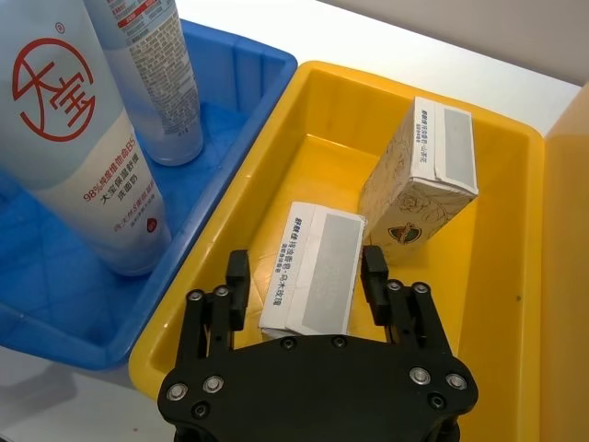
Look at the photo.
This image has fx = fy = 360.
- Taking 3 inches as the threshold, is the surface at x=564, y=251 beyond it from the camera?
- Yep
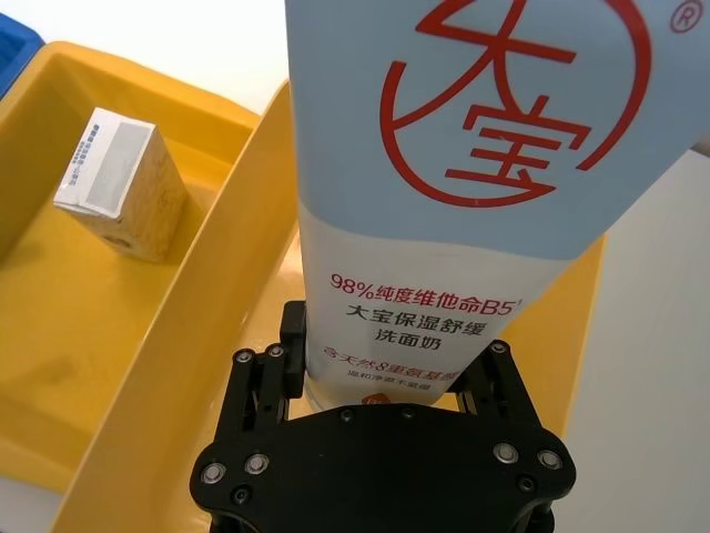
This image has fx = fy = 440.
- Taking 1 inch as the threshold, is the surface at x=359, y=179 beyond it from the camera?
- Yep
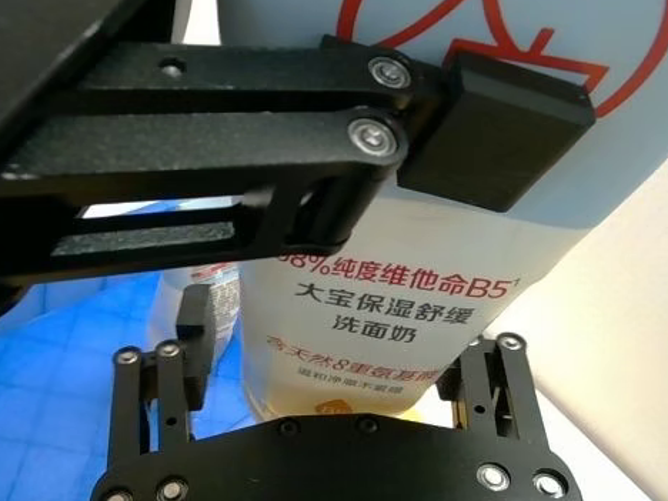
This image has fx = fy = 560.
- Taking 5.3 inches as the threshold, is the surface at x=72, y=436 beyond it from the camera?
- Yep
